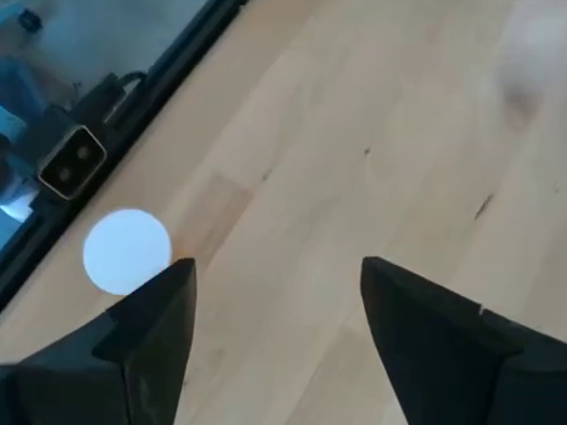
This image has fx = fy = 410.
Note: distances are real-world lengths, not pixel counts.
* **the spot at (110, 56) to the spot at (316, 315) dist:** 100.4 cm
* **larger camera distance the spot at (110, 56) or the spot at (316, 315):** The spot at (110, 56)
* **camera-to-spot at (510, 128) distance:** 31.6 cm
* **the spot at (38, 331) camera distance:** 24.3 cm
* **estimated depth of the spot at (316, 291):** 26.8 cm
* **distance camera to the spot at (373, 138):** 30.4 cm
